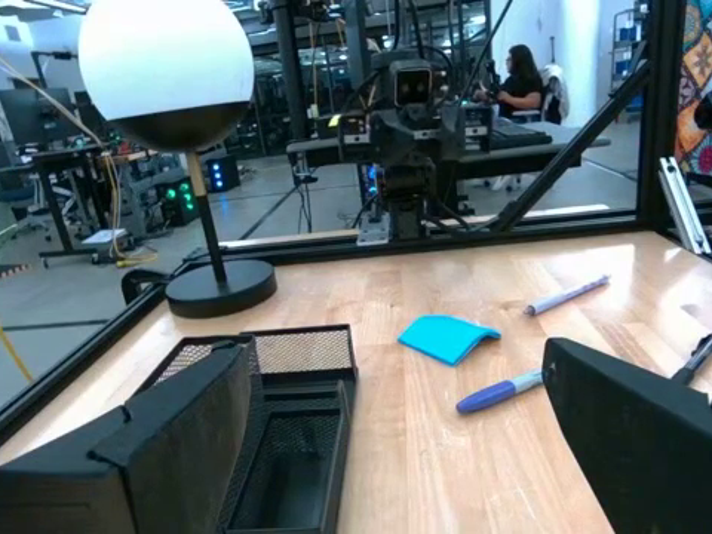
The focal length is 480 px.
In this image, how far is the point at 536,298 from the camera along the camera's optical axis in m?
0.555

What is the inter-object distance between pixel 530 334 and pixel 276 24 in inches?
43.02

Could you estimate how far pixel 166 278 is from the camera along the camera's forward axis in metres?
0.721

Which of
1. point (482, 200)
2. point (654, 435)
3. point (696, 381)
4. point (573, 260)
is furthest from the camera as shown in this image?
point (482, 200)

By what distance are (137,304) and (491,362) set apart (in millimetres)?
478

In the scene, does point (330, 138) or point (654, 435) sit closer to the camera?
point (654, 435)

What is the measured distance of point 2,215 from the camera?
5.630m

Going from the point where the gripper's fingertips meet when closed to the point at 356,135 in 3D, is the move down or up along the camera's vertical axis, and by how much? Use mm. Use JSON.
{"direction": "up", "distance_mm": 177}

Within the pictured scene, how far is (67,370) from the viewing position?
1.655ft

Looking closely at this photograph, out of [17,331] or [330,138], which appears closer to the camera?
[330,138]

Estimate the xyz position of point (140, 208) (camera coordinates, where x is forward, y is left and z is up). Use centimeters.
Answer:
(473.6, 214.4, 58.2)

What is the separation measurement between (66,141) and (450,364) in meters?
5.141

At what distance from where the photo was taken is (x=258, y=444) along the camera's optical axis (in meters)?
0.357

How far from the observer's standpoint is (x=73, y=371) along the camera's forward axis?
1.669ft

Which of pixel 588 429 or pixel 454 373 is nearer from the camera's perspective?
pixel 588 429

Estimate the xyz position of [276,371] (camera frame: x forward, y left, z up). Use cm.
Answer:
(45.2, 7.5, -9.9)

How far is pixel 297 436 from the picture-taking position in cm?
37.3

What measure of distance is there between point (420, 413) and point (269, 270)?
37.1 centimetres

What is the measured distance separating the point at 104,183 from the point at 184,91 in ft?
15.737

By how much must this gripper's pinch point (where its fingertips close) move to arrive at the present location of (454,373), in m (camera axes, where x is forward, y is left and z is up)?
(0.324, -0.080, -0.075)

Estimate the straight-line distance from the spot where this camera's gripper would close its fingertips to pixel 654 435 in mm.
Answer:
52

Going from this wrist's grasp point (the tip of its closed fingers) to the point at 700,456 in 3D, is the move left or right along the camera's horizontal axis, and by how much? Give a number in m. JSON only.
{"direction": "right", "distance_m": 0.038}

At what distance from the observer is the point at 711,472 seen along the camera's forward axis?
0.206 feet

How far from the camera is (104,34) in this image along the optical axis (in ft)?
1.675

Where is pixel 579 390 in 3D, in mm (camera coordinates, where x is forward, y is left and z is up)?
(92, -43, -24)

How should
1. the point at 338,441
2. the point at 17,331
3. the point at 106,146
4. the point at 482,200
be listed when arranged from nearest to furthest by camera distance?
the point at 338,441 < the point at 482,200 < the point at 17,331 < the point at 106,146

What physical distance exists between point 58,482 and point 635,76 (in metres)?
0.794
